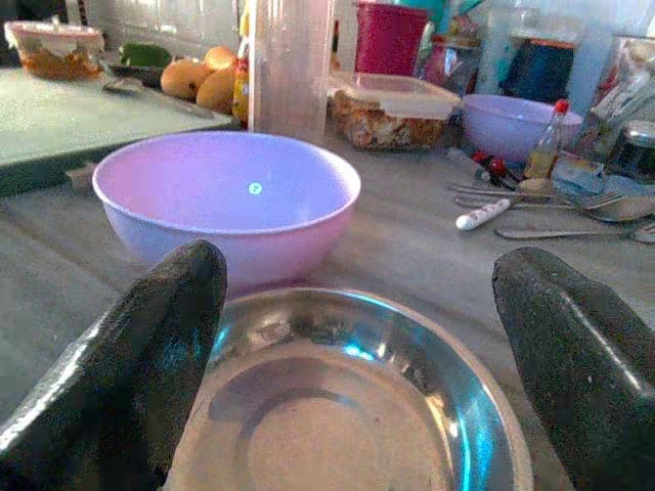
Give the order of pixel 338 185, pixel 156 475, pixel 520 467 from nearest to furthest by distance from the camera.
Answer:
pixel 156 475 → pixel 520 467 → pixel 338 185

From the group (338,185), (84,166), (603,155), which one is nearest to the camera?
(338,185)

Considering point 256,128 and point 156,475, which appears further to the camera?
point 256,128

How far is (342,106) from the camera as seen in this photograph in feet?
1.550

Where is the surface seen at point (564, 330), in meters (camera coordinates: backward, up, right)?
(-0.070, -0.015, 0.040)

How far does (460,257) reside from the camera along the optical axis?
288 mm

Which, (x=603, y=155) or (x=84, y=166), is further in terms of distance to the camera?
(x=603, y=155)

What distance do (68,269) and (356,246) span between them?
0.173 meters

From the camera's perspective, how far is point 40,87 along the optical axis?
49.7cm

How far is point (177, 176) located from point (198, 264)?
7.69 inches

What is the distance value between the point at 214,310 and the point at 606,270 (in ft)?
1.002

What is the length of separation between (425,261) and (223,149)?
155 mm

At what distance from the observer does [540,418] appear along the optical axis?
0.259 feet

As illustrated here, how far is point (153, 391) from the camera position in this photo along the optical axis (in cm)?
6.2

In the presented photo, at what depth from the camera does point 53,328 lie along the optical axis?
7.41 inches

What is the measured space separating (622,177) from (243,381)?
1.473 ft

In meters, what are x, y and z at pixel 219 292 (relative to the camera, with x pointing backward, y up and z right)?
(-0.095, -0.012, -0.025)

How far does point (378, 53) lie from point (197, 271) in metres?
0.538

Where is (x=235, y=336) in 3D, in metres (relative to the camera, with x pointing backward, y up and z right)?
(-0.180, -0.042, -0.040)

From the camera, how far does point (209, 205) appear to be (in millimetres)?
267

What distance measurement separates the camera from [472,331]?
0.718 ft

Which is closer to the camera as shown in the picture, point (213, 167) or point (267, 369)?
point (267, 369)

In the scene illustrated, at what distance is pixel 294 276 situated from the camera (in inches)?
8.31
